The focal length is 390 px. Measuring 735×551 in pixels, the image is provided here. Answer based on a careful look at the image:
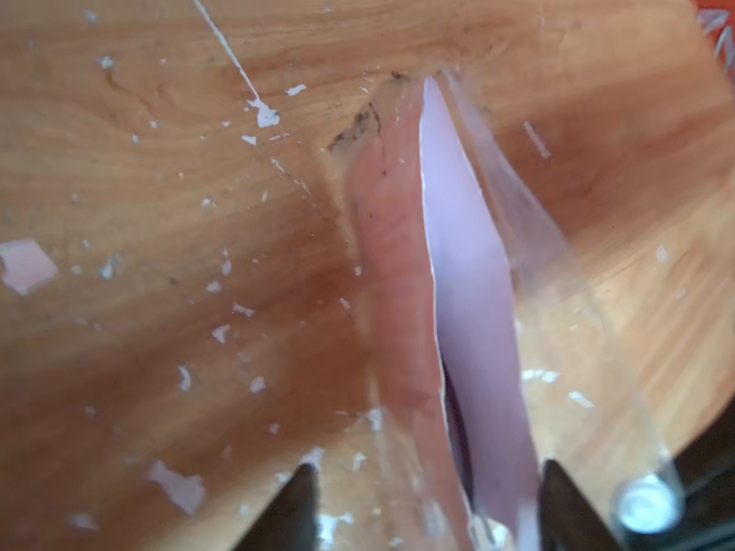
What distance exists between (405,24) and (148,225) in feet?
0.565

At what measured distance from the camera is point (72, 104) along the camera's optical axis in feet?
0.508

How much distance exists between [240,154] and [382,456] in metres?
0.136

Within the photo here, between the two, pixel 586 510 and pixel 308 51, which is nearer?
pixel 586 510

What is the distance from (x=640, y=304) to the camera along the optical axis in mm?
257

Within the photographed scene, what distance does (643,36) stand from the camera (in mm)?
338

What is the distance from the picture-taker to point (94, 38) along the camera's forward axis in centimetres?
16.1

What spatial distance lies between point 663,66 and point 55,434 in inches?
19.91

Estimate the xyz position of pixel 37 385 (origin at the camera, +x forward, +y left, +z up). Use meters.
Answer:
(0.137, 0.100, -0.032)

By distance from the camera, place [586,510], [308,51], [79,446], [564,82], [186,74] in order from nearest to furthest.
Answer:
1. [586,510]
2. [79,446]
3. [186,74]
4. [308,51]
5. [564,82]

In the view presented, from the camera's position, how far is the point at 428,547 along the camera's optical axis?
0.170 meters

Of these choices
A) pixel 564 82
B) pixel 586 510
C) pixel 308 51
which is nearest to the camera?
pixel 586 510

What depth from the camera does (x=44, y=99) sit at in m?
0.152

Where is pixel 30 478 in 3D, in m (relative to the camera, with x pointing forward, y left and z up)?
(0.132, 0.098, -0.056)

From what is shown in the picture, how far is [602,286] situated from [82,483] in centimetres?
27.6

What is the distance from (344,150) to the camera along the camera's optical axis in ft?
0.629

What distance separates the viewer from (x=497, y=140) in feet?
0.767

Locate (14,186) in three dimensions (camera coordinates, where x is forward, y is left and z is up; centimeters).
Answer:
(14.4, 11.4, 2.8)

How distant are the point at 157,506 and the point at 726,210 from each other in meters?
0.488

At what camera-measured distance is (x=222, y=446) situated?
15.1 cm

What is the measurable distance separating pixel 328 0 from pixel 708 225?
0.369 metres

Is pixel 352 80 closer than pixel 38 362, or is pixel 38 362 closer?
pixel 38 362

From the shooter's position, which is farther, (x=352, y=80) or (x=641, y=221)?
(x=641, y=221)
